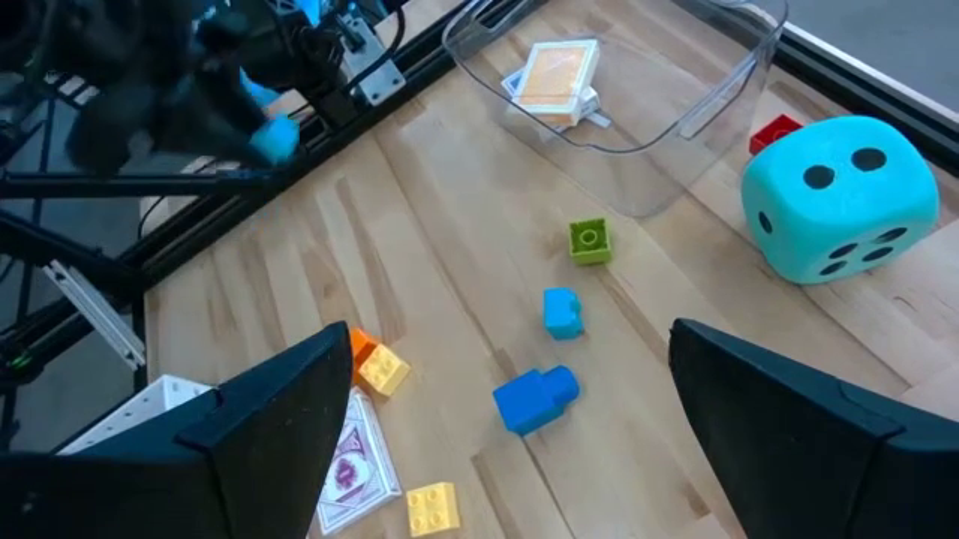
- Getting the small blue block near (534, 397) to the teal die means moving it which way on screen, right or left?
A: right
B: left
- A
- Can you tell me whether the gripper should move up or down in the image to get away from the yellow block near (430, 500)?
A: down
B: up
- B
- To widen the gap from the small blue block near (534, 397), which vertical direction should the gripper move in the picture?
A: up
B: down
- A
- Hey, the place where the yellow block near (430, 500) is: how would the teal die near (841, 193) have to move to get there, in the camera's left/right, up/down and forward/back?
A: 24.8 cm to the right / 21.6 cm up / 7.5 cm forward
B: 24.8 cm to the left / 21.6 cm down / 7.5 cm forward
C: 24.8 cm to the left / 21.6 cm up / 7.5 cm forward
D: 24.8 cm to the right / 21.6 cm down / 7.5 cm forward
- B
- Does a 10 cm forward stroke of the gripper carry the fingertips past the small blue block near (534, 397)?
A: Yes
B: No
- B
